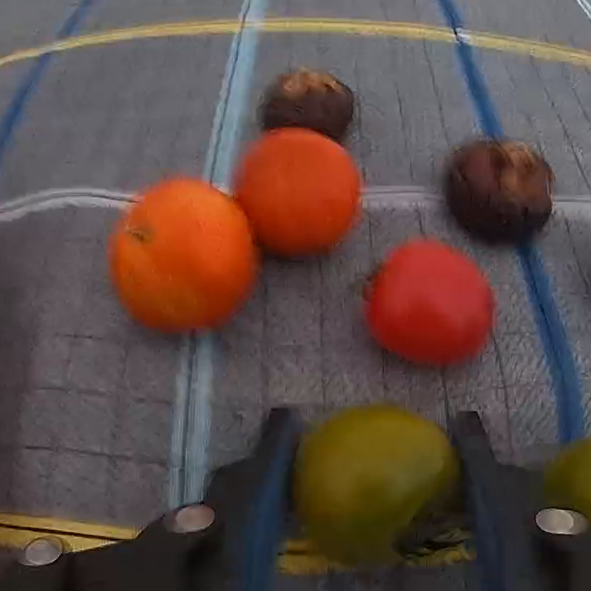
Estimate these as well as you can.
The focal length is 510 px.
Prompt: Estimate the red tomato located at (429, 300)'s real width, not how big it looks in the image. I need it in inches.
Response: around 1.4 inches

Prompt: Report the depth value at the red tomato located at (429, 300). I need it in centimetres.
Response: around 12.3 centimetres

